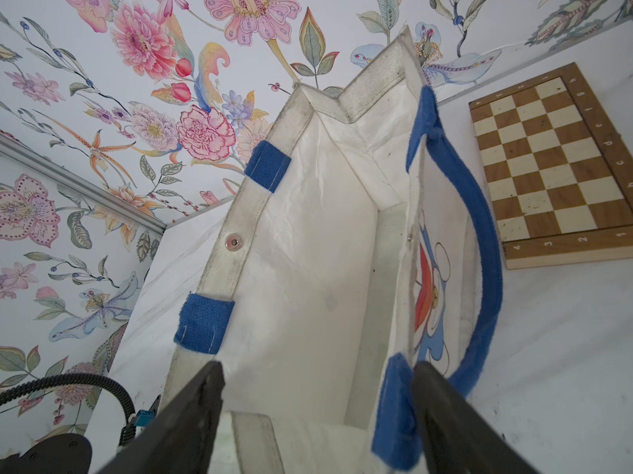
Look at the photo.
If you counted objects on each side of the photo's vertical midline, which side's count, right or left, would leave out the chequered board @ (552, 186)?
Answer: left
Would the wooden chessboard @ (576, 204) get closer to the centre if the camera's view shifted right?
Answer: yes
